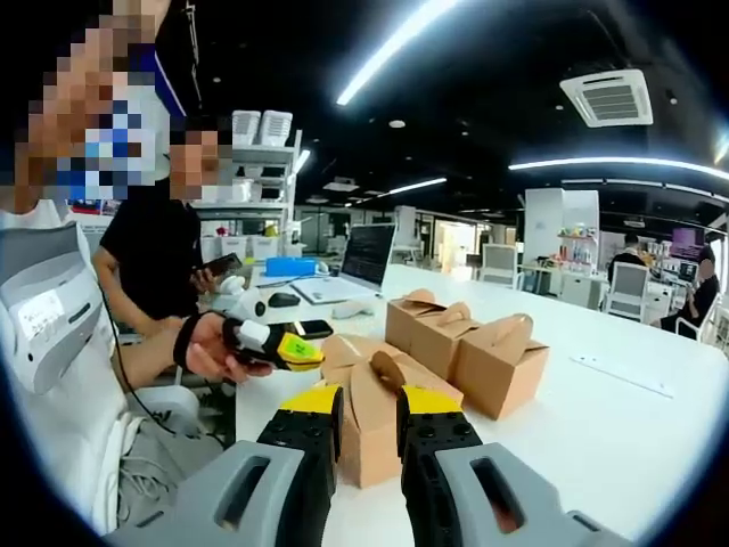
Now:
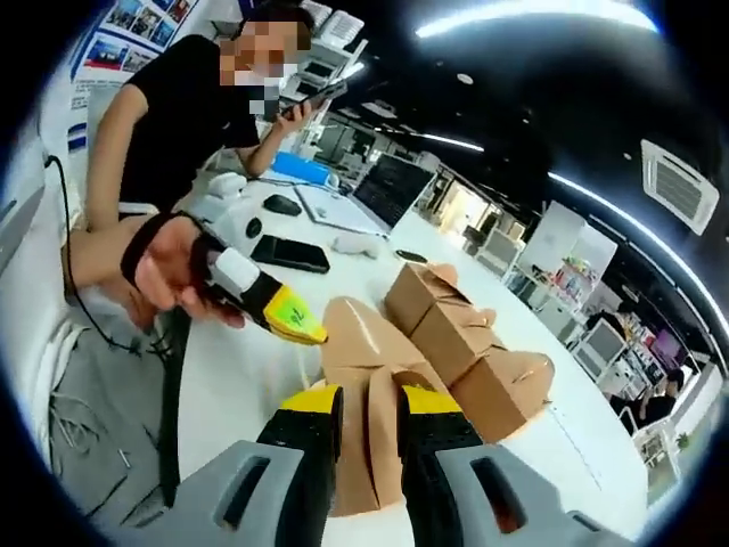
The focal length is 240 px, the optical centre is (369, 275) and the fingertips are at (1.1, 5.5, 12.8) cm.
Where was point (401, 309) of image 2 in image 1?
[397, 339]
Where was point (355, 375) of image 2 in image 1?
[348, 374]
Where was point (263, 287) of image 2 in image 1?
[276, 338]
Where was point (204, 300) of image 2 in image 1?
[241, 365]
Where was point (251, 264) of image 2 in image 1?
[264, 327]
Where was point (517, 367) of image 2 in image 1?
[493, 333]
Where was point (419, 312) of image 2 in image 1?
[408, 334]
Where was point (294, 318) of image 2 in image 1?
[298, 350]
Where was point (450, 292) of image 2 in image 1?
[428, 307]
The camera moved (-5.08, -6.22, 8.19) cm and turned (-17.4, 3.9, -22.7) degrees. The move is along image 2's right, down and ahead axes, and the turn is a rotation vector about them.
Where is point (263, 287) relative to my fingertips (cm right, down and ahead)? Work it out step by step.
Same point in image 1: (276, 338)
Lens distortion: small
Without the rotation = (276, 338) rotated by (17.4, -3.9, 22.7) degrees = (255, 222)
Shift in y = 222 − 287 = -65 px
Pixels from centre = 222 − 275 = -53 px
Depth = (focal length × move down − pixels from centre × move ahead) ÷ shift = (240 × (-6.22) − (-53) × 8.19) ÷ (-65) = (-1492.8 − (-434.07)) ÷ (-65) = -1058.73 ÷ (-65) = 16.3 cm
Right of the camera ≈ -7.7 cm
Down from the camera ≈ 0.9 cm
Offset = (right, down, depth) − fingertips = (-7.7, 0.9, 16.3) − (1.1, 5.5, 12.8) = (-8.8, -4.6, 3.5) cm
Between the fingers? no
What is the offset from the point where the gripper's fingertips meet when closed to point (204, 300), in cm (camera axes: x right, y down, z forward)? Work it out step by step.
Same point in image 1: (241, 365)
Lens distortion: large, but it has little effect on this depth
Without the rotation = (241, 365) rotated by (17.4, -3.9, 22.7) degrees = (213, 233)
Shift in y = 233 − 300 = -67 px
Pixels from centre = 233 − 275 = -42 px
Depth = (focal length × move down − pixels from centre × move ahead) ÷ shift = (240 × (-6.22) − (-42) × 8.19) ÷ (-67) = (-1492.8 − (-343.98)) ÷ (-67) = -1148.82 ÷ (-67) = 17.1 cm
Right of the camera ≈ -14.2 cm
Down from the camera ≈ 2.2 cm
Offset = (right, down, depth) − fingertips = (-14.2, 2.2, 17.1) − (1.1, 5.5, 12.8) = (-15.3, -3.3, 4.3) cm
Between the fingers? no
